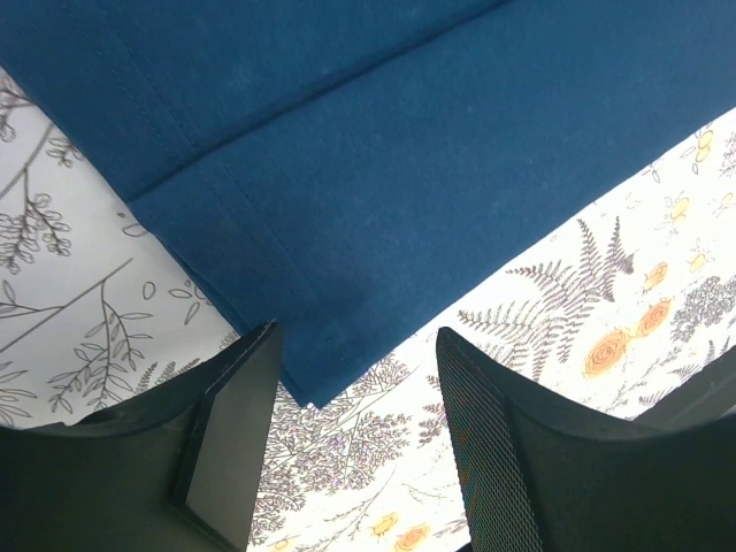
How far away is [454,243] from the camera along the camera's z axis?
182mm

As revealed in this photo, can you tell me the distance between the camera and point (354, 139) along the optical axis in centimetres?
14.3

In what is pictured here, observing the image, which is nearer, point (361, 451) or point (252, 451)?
point (252, 451)

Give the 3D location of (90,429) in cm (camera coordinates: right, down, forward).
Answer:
(-3.8, 2.1, 6.4)

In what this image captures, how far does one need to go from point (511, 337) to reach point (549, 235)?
0.189 feet

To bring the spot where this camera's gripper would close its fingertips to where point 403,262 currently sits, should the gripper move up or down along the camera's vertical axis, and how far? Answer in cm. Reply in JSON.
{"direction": "up", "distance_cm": 2.5}

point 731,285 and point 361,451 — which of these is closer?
point 361,451

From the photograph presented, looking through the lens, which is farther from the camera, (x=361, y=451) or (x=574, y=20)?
(x=361, y=451)

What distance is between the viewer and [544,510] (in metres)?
0.062

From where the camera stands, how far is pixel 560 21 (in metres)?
0.153

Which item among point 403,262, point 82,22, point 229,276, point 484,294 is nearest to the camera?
point 82,22

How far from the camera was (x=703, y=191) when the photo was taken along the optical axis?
243 millimetres

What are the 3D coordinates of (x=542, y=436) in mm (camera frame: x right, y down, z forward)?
(26, 22, 63)

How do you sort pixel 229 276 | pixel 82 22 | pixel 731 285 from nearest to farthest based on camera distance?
pixel 82 22 → pixel 229 276 → pixel 731 285

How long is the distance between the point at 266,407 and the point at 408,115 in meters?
0.102

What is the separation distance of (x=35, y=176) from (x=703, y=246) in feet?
1.093

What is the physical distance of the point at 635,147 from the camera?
0.198 meters

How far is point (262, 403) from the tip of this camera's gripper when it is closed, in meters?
0.038

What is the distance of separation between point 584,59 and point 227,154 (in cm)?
13.4

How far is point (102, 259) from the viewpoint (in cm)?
13.0

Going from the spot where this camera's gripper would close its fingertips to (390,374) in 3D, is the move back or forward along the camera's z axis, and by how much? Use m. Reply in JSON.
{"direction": "forward", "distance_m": 0.059}

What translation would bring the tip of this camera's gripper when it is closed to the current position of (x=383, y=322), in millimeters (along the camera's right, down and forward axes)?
(11, -1, 36)

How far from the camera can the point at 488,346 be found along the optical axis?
0.229 meters

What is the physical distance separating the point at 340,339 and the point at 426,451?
0.113 m

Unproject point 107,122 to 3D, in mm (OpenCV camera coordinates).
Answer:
(-64, -40, 113)

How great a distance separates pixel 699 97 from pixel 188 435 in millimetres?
246

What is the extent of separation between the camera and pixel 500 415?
0.080 meters
